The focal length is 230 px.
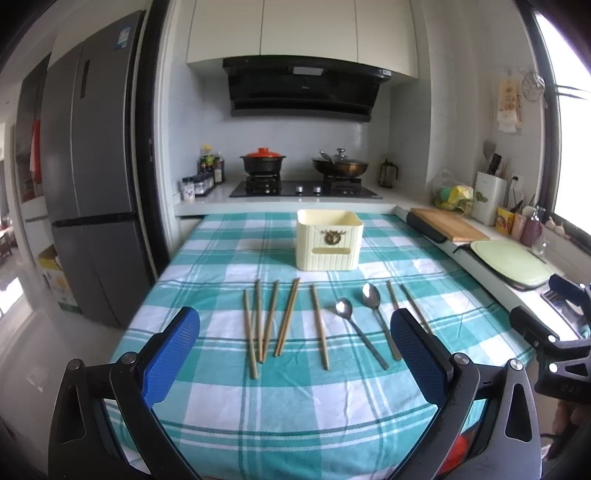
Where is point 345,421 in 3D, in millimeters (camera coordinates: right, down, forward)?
(68, 230, 225)

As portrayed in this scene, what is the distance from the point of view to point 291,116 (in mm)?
1303

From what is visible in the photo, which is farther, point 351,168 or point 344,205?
point 351,168

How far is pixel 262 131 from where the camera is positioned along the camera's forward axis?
1332mm

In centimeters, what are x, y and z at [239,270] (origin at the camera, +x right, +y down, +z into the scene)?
(-13.8, 6.7, 56.7)

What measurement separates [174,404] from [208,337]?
0.474 feet

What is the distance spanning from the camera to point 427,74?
80.6 centimetres

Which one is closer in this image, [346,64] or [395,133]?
[346,64]

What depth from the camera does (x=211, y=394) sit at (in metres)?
0.258

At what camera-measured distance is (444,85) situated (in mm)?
807

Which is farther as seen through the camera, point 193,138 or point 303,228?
point 193,138

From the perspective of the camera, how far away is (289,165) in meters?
1.437

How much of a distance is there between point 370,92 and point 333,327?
1.337 m

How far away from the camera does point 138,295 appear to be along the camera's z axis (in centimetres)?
102.8

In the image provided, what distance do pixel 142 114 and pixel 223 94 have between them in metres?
0.709

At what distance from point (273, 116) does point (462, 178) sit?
1184mm

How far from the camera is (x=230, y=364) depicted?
314 mm

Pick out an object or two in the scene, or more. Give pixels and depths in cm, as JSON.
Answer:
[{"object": "table", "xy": [296, 399], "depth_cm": 26.3}, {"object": "wooden chopsticks", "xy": [269, 319], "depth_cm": 41.0}]
